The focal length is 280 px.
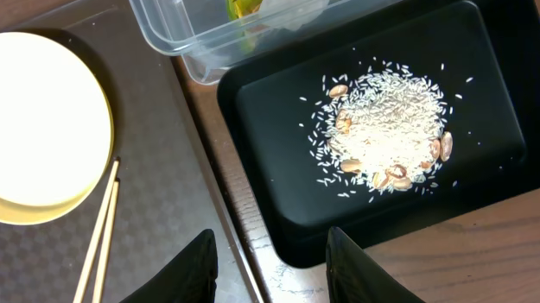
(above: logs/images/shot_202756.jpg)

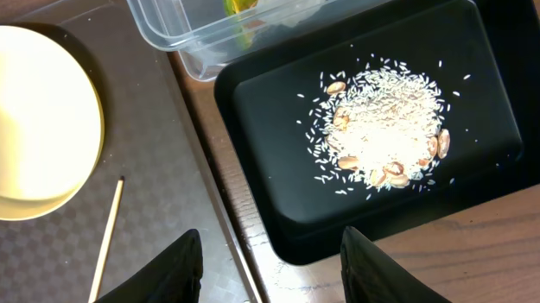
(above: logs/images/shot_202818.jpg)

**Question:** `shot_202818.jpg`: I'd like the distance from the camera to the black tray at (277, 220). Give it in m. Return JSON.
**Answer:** {"value_m": 0.284}

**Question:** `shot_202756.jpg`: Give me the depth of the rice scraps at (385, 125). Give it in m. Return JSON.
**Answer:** {"value_m": 0.268}

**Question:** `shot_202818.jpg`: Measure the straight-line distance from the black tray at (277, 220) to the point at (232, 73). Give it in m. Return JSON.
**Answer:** {"value_m": 0.150}

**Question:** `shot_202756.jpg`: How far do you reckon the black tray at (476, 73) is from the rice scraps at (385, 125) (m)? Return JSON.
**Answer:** {"value_m": 0.102}

